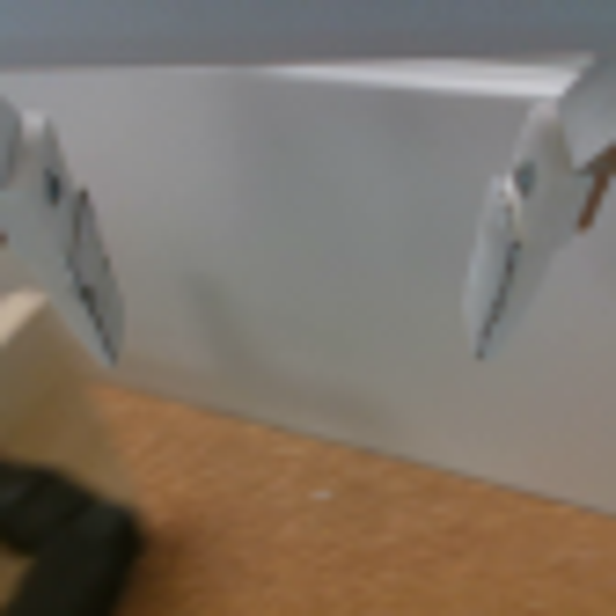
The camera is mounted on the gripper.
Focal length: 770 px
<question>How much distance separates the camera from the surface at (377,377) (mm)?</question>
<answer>414 mm, roughly.</answer>
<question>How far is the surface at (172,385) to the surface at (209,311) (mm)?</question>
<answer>approx 87 mm</answer>
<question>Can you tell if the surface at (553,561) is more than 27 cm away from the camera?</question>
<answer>Yes.</answer>
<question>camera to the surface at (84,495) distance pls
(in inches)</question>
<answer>I'd say 10.8 in.</answer>
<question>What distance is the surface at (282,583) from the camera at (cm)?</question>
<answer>Its depth is about 41.5 cm.</answer>
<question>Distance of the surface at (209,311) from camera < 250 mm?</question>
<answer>No.</answer>
